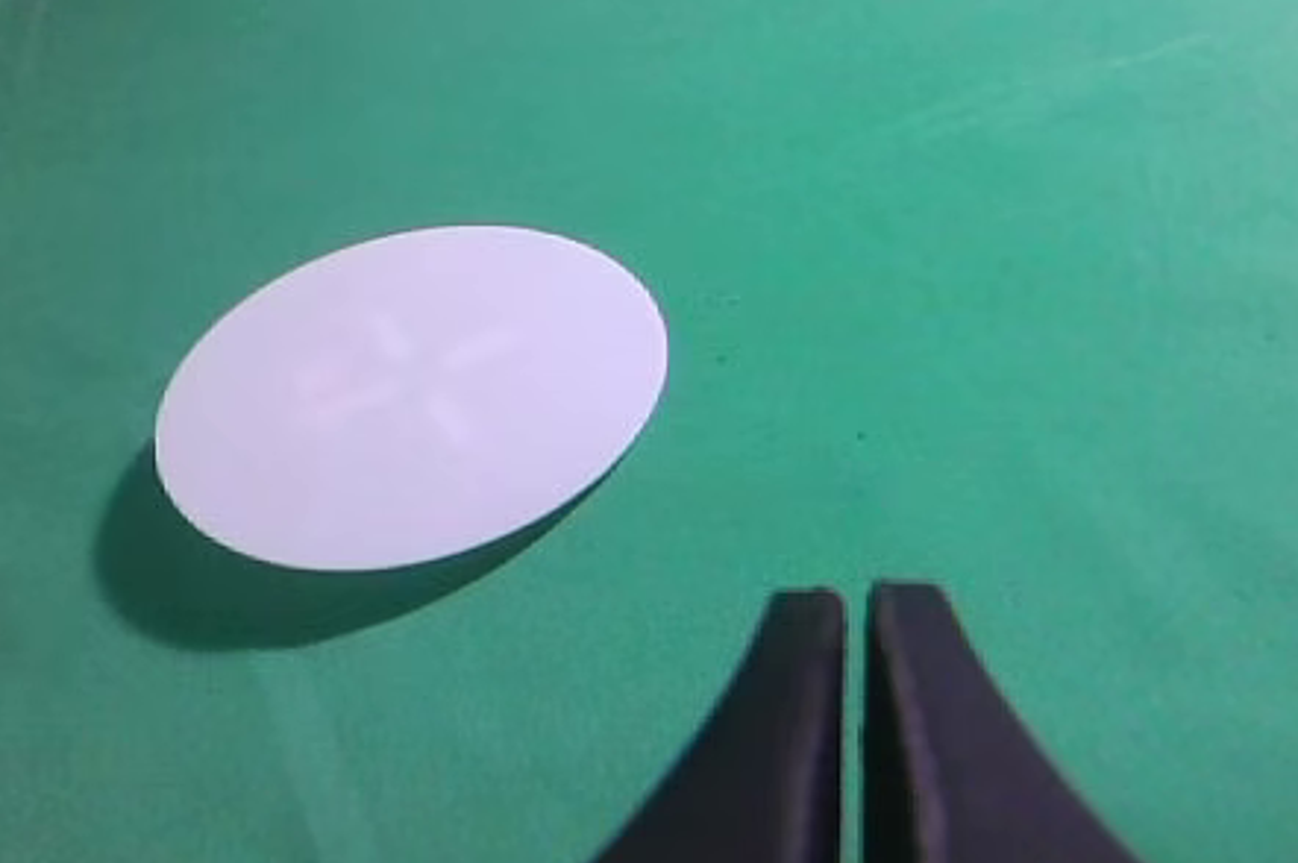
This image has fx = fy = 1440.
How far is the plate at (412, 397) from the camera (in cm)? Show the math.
Real span ≈ 11.7 cm
Opposite edges: (163, 480), (662, 314)
Apparent span = √((662 - 163)² + (480 - 314)²) = 526 px
Depth = focal length · real span / apparent span = 1440 · 11.7 / 526 = 32.0 cm
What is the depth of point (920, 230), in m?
0.365
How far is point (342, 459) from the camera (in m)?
0.327
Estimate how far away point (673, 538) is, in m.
0.301
